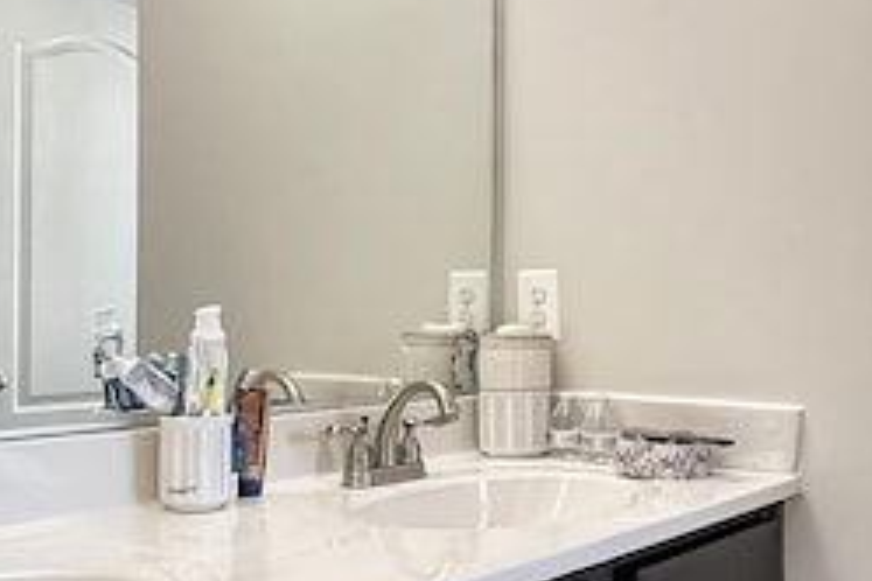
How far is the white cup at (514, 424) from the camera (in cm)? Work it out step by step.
Edges: (476, 424), (550, 424)
Physical size ~ 12.8 cm
Size in pixels = 550 - 476 = 74 px
Focal length ~ 1070 px
Depth = focal length * physical size / size in pixels = 1070 * 12.8 / 74 = 185.1 cm
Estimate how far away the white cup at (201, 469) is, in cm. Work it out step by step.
Edges: (196, 415), (196, 513)
Physical size ~ 12.7 cm
Size in pixels = 513 - 415 = 98 px
Depth = focal length * physical size / size in pixels = 1070 * 12.7 / 98 = 138.7 cm
